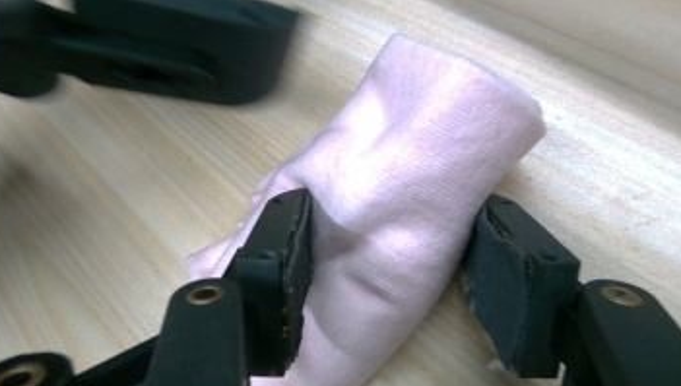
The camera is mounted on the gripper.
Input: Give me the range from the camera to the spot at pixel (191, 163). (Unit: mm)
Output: 147 mm or so.
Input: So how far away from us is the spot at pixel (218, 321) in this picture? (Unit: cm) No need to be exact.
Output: 6 cm, roughly.
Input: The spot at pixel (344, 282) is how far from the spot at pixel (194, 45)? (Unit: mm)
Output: Close to 64 mm.
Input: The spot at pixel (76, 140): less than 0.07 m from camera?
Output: No.
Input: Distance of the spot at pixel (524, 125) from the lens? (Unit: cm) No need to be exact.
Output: Approximately 8 cm.
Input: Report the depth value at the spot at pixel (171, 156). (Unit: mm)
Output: About 151 mm.
